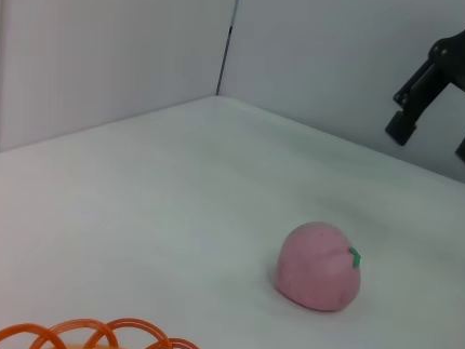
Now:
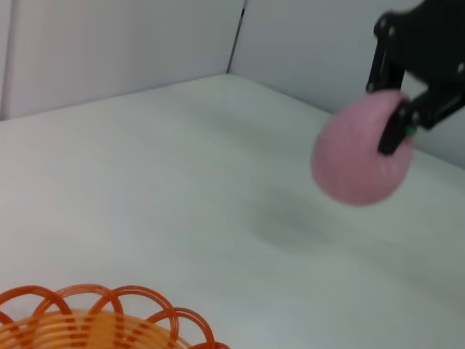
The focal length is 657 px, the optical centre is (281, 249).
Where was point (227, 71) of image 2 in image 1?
[217, 93]
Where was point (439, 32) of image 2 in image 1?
moved
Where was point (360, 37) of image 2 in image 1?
[347, 54]
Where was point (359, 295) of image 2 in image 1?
[355, 314]
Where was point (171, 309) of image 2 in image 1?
[166, 340]
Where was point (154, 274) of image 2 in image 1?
[149, 303]
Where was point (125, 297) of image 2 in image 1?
[120, 330]
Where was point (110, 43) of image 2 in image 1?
[99, 72]
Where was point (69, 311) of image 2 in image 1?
[64, 347]
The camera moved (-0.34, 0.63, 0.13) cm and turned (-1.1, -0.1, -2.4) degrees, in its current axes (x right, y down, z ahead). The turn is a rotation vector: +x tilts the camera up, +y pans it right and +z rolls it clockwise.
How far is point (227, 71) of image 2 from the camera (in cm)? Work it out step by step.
Match in image 1: (217, 93)
Lens distortion: small
Without the rotation = (217, 93) rotated by (1.1, 0.1, 2.4) degrees = (225, 77)
Disparity in y = 77 - 71 = 6 px, too small to triangulate
Depth by eye ≈ 86.3 cm
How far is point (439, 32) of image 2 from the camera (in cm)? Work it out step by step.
Match in image 1: it moved, so can't triangulate
Depth by eye ≈ 36.5 cm
